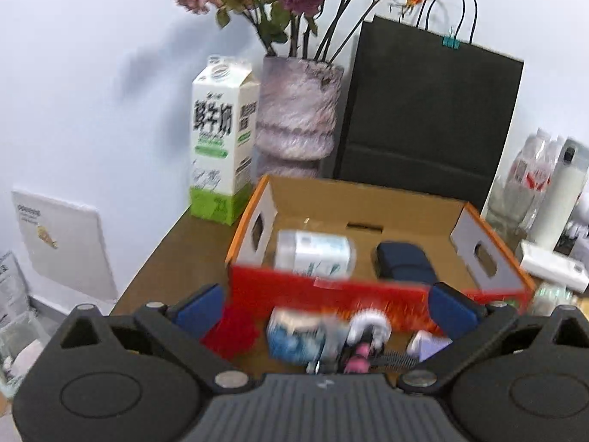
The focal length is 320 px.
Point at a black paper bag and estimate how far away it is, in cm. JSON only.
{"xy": [428, 113], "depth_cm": 45.7}
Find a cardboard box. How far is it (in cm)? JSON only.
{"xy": [467, 255], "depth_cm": 46.2}
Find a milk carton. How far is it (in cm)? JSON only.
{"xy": [225, 91], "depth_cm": 37.3}
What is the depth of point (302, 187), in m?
0.484
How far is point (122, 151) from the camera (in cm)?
60.4
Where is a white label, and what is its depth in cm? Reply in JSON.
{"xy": [321, 255], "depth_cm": 31.8}
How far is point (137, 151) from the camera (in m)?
0.605
